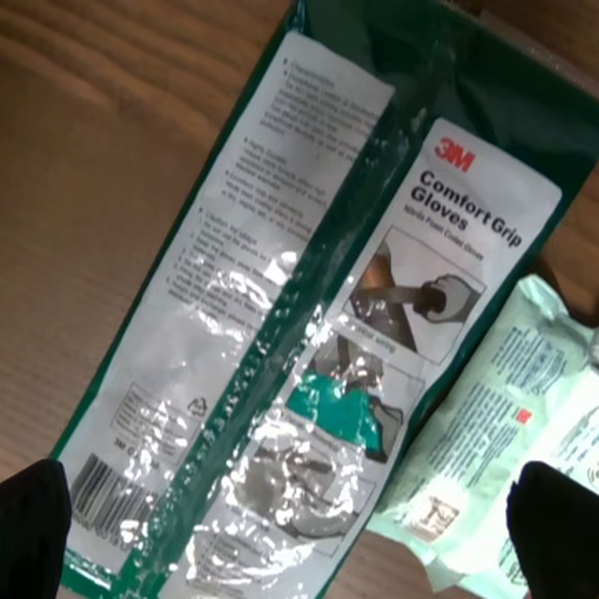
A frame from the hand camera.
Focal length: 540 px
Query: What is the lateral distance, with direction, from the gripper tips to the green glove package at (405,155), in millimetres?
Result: right 47 mm
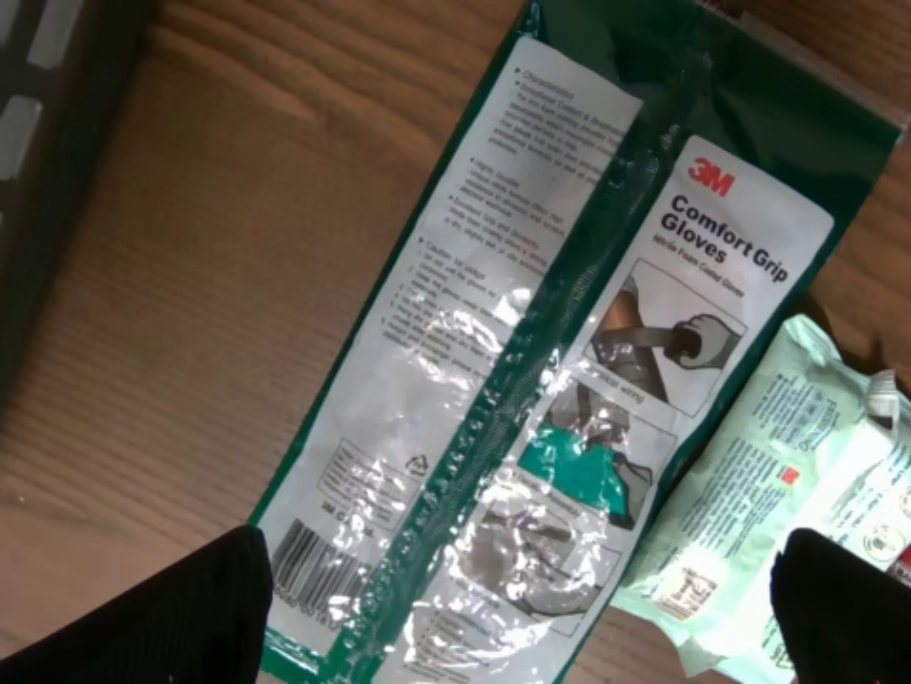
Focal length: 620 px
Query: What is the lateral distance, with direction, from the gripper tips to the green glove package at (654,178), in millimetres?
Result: right 47 mm
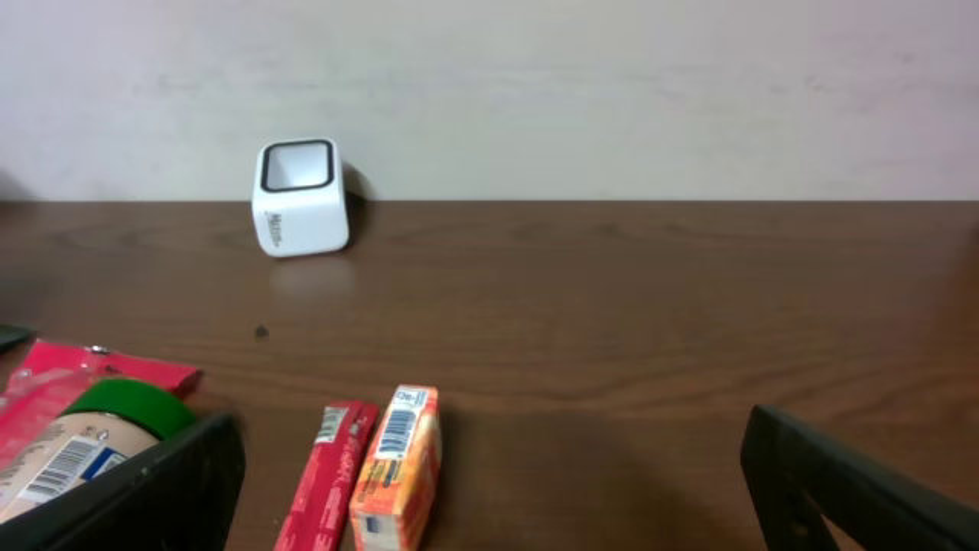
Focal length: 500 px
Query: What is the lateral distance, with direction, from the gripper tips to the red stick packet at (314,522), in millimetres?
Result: left 86 mm
